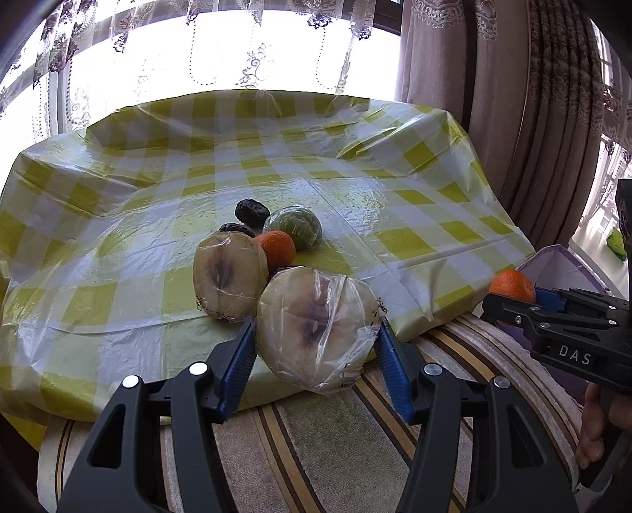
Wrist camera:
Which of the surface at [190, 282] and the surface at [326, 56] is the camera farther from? The surface at [326, 56].
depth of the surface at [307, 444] ~11.2 centimeters.
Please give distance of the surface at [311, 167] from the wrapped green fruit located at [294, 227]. ~28.4 centimeters.
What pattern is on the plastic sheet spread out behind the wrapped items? It has a yellow and white checked pattern.
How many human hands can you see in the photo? One human hand is visible, at the right edge.
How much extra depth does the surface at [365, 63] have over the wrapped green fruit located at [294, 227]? ~32.9 centimeters.
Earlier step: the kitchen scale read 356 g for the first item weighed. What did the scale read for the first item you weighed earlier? The scale read 356 g.
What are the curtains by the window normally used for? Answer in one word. Shading
